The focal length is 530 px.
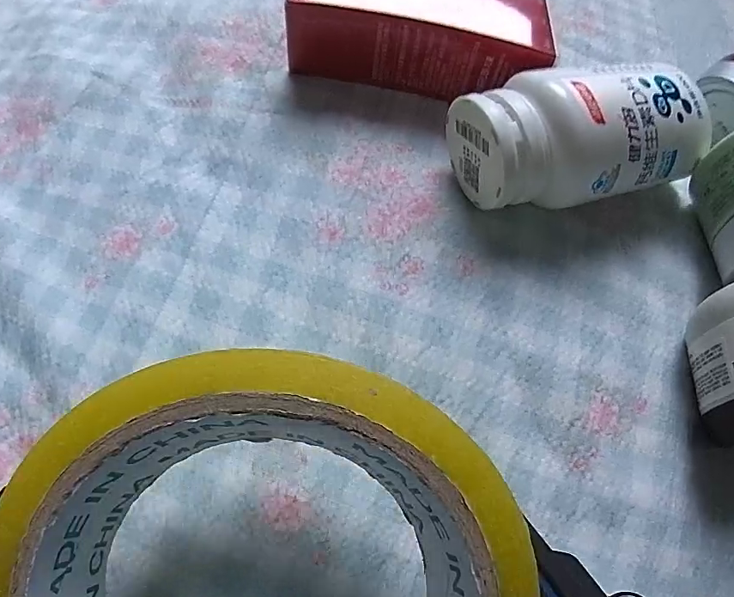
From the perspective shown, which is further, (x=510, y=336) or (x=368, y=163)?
(x=368, y=163)

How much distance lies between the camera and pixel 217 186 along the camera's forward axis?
0.592ft

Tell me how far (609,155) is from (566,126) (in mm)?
19

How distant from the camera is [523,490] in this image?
146 mm

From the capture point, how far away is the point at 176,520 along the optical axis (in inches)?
5.16

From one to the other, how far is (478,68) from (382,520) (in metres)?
0.16

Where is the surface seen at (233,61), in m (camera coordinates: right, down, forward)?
(-0.052, -0.103, 0.208)

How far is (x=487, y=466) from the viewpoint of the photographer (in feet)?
0.27

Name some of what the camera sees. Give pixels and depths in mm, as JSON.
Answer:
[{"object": "red box", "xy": [416, 23], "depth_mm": 171}, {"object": "white pill bottle", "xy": [574, 135], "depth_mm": 154}]

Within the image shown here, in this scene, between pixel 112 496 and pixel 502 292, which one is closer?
pixel 112 496

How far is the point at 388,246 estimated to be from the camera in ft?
0.57

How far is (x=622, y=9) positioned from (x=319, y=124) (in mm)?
192

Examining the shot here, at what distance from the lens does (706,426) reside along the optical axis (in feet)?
0.51

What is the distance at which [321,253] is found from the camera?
0.563 ft

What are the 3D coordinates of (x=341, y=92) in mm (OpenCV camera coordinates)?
(-8, -84, 205)

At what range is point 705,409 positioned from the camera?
15.2 cm

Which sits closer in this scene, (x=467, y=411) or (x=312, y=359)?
(x=312, y=359)

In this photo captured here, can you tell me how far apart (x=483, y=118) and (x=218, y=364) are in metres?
0.12
